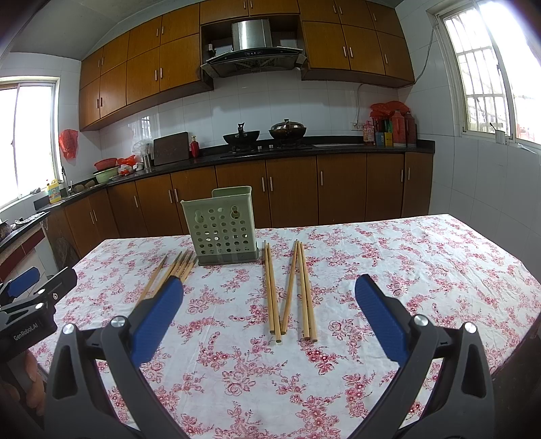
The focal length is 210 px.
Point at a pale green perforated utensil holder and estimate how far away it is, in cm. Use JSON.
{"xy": [220, 221], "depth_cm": 38.0}
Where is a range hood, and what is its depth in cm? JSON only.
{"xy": [254, 54], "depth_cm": 126.2}
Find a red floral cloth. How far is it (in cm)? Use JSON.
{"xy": [220, 374], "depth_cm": 18.7}
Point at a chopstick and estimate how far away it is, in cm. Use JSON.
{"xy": [293, 261], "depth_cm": 39.4}
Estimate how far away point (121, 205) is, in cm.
157.1
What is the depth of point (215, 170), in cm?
149.0
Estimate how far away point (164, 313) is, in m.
0.09
